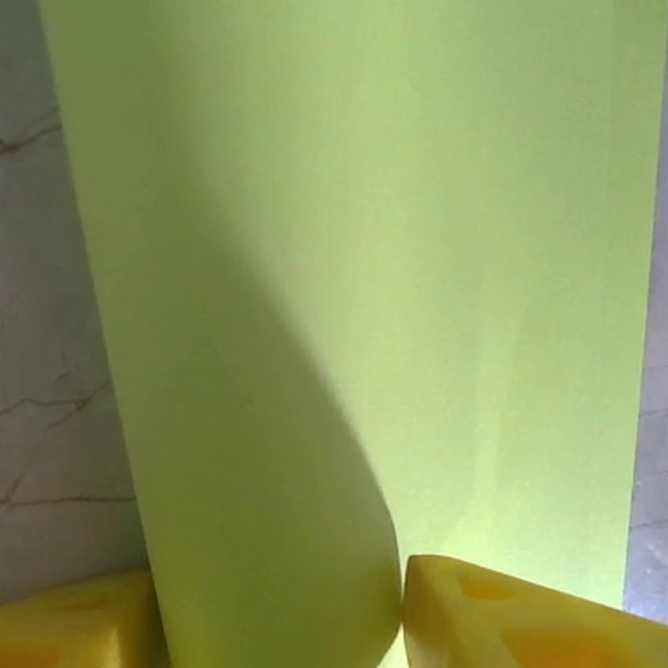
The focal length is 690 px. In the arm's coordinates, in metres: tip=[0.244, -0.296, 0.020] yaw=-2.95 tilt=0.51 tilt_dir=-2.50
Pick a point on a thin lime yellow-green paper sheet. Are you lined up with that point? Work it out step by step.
Thin lime yellow-green paper sheet: pixel (360, 136)
Where the gripper would land: (281, 593)
Offset right in the image ≈ 0.011 m
Offset up in the image ≈ 0.060 m
Image right, in the arm's axes = (cos(yaw), sin(yaw)) = (cos(-2.95), sin(-2.95)) = (-0.982, -0.190)
Image up, in the arm's axes = (-sin(yaw), cos(yaw)) = (0.190, -0.982)
Move = offset right * image right + offset up * image up = 0.011 * (-0.982, -0.190) + 0.060 * (0.190, -0.982) = (0.001, -0.061) m
New position = tip + move = (0.244, -0.296) + (0.001, -0.061) = (0.245, -0.357) m
Distance to move = sqrt(0.001^2 + (-0.061)^2) = 0.061 m
Lined up (within 0.02 m)? 0.061 >= 0.02, so no
